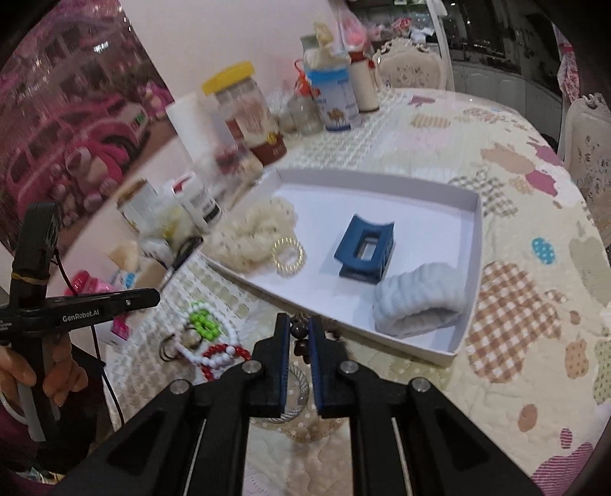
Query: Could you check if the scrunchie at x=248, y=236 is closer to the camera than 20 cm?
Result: No
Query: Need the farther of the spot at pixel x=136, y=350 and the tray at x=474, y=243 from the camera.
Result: It's the spot at pixel x=136, y=350.
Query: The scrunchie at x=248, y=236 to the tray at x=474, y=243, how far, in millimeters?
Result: Straight line: 272 mm.
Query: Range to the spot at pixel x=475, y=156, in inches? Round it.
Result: 12 in or so.
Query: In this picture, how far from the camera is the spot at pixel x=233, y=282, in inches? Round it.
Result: Maybe 12 in.
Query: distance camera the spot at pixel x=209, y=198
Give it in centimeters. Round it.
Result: About 38 cm.
